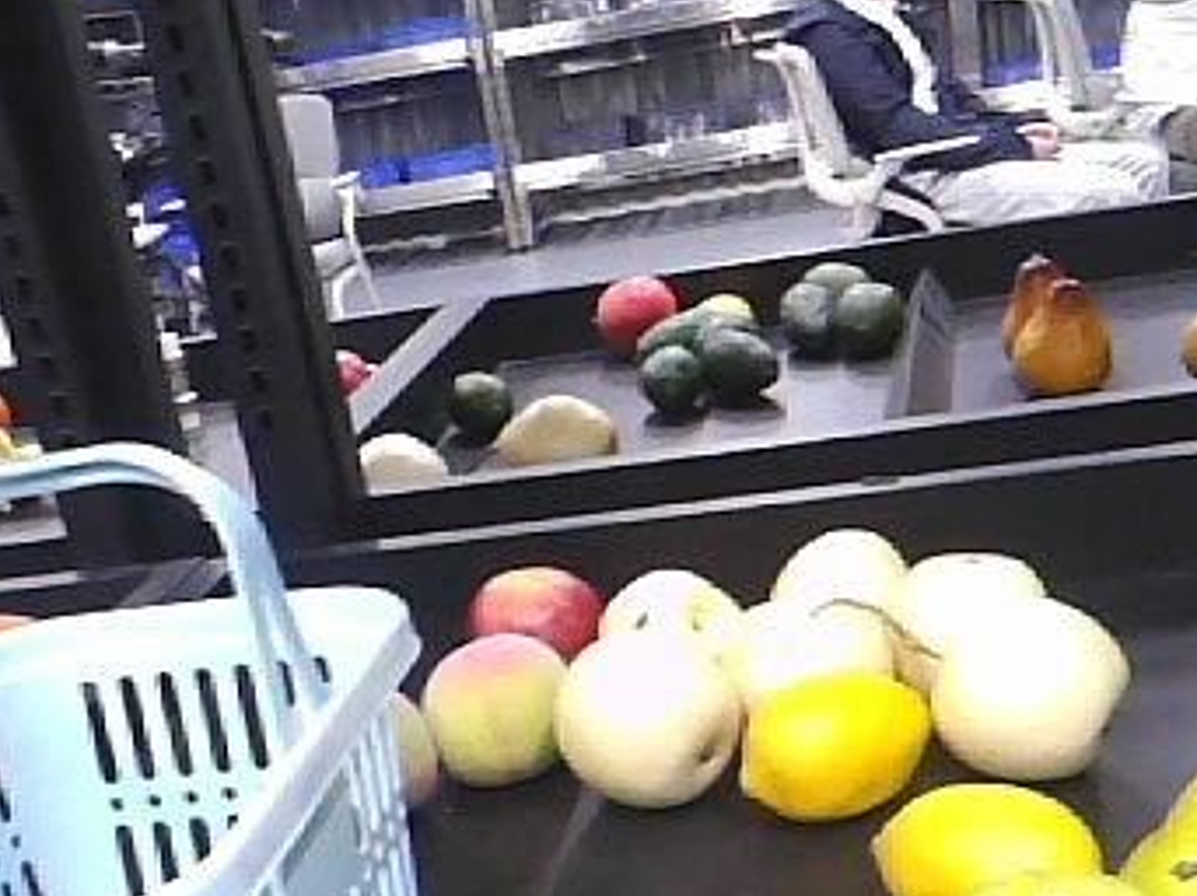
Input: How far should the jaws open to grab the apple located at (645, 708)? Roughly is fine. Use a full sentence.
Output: The physical width of the apple located at (645, 708) comes out to 8 centimetres.
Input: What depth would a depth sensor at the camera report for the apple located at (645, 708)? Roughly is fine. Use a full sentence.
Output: Relative to the camera, the apple located at (645, 708) sits at a depth of 77 centimetres.
